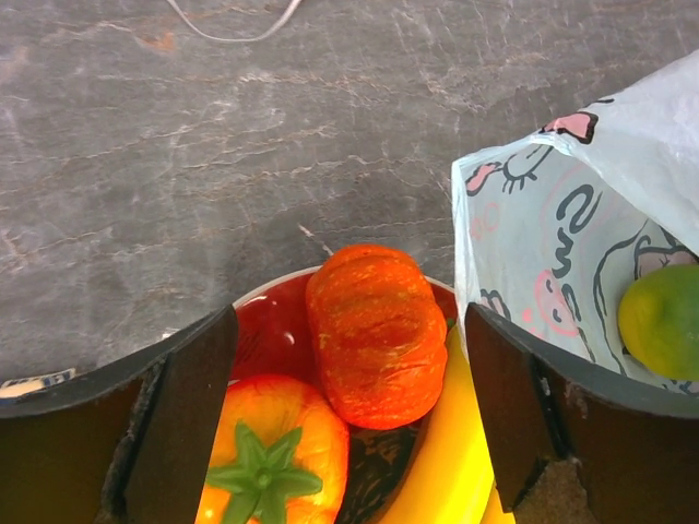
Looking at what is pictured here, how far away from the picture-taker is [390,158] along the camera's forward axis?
272 millimetres

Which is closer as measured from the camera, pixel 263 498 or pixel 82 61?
pixel 263 498

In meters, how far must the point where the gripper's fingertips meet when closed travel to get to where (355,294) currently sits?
0.019

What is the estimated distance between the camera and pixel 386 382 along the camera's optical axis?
0.161m

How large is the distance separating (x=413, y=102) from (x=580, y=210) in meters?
0.124

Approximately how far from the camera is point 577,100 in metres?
0.315

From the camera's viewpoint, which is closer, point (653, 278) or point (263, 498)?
point (263, 498)

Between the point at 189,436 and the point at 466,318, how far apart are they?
0.095 metres

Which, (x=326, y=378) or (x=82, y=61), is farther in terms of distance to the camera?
(x=82, y=61)

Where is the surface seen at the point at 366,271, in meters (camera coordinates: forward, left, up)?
(0.172, -0.004, -0.003)

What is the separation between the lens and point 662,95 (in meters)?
0.149

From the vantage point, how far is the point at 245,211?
0.809 ft

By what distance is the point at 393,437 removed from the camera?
0.237 metres

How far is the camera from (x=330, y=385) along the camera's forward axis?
0.172 m

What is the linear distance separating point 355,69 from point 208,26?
9.3 centimetres

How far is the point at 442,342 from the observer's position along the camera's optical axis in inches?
6.71

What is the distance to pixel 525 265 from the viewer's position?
0.708 feet

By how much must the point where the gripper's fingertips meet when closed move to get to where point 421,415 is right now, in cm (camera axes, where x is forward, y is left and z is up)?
(3.1, -2.9, -4.5)

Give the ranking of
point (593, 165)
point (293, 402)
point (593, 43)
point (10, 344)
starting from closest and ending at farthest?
point (593, 165) < point (293, 402) < point (10, 344) < point (593, 43)

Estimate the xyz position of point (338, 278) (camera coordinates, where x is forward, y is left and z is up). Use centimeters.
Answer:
(17.2, 0.7, -0.6)

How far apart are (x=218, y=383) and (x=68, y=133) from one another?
0.187 meters

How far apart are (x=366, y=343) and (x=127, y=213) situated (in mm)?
158

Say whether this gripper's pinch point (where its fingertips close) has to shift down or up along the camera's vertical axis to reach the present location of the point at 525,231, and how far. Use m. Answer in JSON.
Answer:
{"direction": "up", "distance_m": 0.035}

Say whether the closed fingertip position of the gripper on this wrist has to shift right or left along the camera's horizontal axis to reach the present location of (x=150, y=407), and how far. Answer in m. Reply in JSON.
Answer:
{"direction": "left", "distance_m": 0.040}

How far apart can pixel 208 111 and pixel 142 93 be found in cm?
3.7

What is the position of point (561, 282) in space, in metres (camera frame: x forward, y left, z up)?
(0.248, -0.120, -0.011)

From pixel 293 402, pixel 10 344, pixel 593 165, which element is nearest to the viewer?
pixel 593 165
